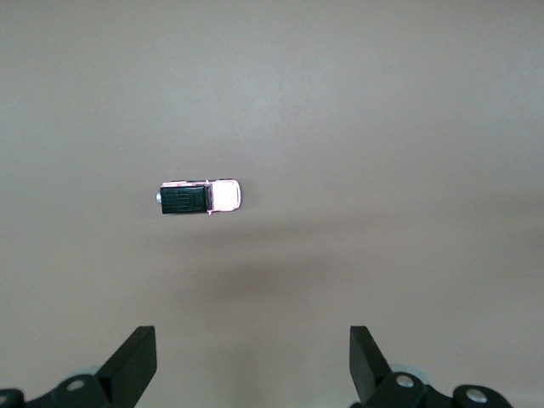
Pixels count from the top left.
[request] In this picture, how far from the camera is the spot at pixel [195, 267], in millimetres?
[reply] approximately 580 millimetres
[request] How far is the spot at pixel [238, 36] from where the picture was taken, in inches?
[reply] approximately 20.4 inches
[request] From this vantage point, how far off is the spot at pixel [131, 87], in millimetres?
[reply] approximately 525 millimetres
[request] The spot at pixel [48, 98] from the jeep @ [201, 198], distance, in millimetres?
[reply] approximately 296 millimetres
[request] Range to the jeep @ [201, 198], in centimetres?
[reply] approximately 51.8 centimetres
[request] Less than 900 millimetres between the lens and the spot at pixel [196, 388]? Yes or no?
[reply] yes
